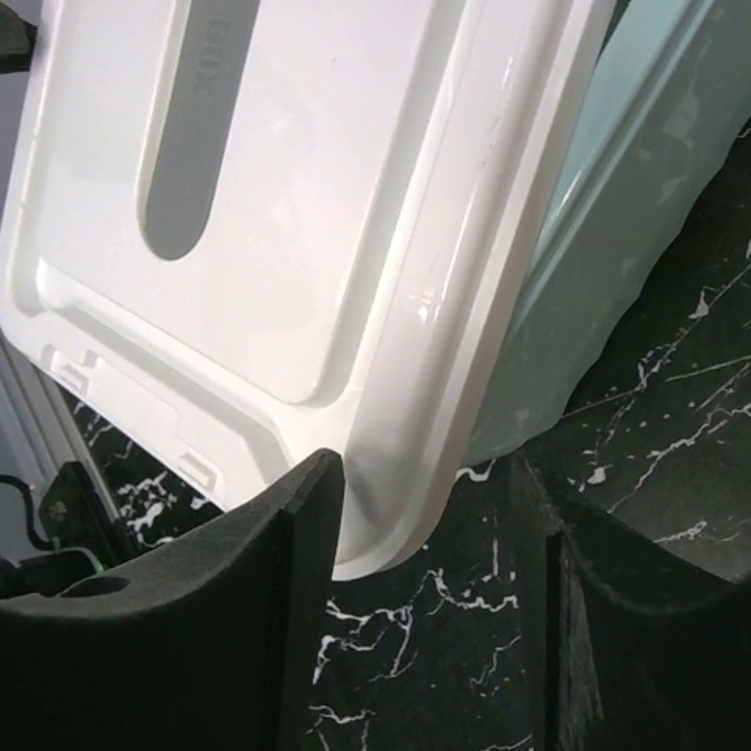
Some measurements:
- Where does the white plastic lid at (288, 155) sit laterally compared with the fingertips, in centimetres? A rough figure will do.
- Left 3 centimetres.
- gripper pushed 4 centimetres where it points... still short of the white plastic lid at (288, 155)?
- Yep.
